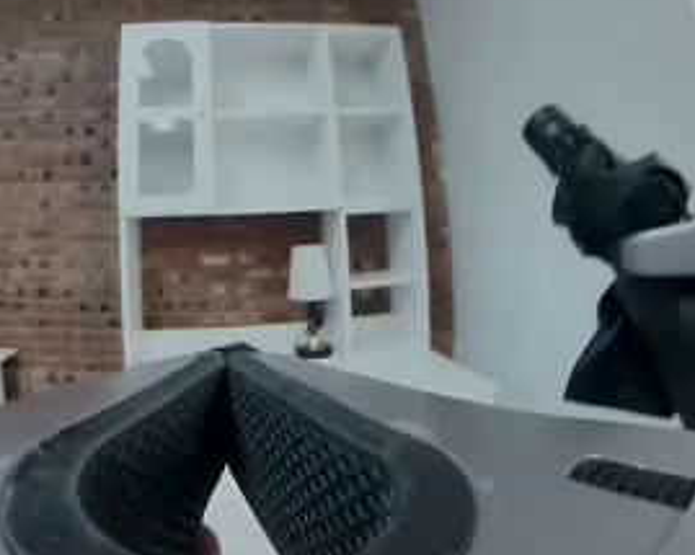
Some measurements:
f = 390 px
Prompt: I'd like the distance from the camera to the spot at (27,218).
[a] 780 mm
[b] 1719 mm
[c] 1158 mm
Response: c

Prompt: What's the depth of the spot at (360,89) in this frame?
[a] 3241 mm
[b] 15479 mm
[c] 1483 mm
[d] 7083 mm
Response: c

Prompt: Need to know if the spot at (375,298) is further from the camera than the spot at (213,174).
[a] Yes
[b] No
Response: a

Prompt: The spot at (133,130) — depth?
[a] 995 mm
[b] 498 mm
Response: a

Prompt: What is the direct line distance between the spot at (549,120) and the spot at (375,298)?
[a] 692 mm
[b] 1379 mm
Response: b

